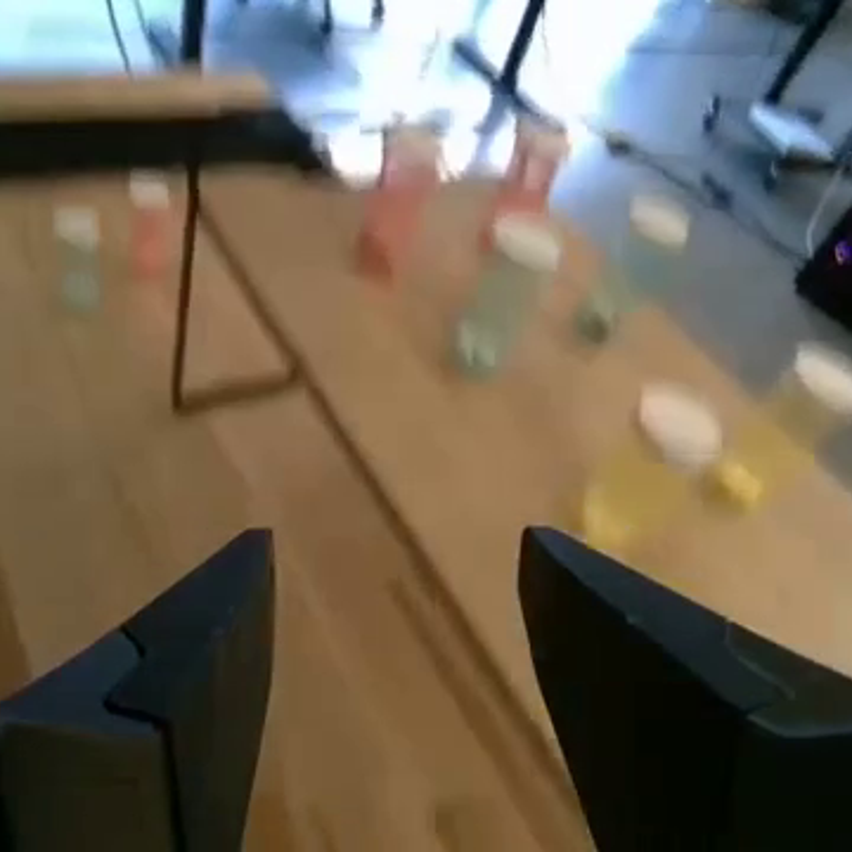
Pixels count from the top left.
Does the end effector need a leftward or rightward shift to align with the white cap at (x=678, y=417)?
right
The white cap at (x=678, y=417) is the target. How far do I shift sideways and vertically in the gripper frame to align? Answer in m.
right by 0.092 m, then down by 0.023 m
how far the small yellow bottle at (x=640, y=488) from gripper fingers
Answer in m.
0.167 m
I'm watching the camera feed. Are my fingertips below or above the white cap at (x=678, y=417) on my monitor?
below
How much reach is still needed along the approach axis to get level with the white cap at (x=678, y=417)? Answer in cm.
12.2 cm
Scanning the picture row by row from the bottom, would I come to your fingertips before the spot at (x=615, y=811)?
no
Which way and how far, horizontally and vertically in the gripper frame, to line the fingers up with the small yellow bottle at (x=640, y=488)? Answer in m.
right by 0.088 m, then down by 0.051 m
